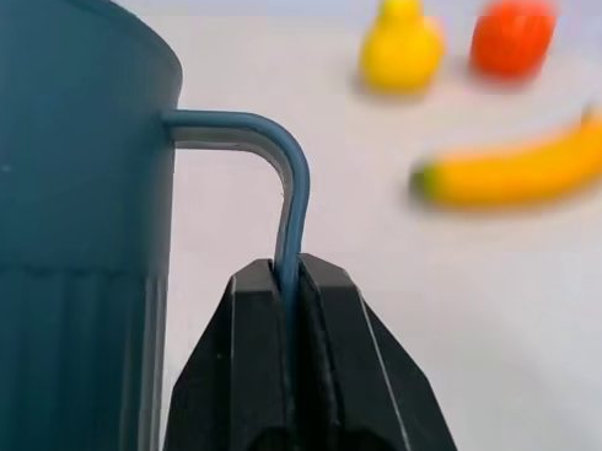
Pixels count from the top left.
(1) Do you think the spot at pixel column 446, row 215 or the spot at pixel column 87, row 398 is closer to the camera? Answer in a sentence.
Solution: Looking at the spot at pixel column 446, row 215 and the spot at pixel column 87, row 398, what sits nearer the lens is the spot at pixel column 87, row 398.
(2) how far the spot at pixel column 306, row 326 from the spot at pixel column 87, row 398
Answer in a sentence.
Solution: The 3D distance between the spot at pixel column 306, row 326 and the spot at pixel column 87, row 398 comes to 3.6 cm.
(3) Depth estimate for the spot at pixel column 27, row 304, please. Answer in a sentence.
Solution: The distance between the lens and the spot at pixel column 27, row 304 is 6.6 cm.
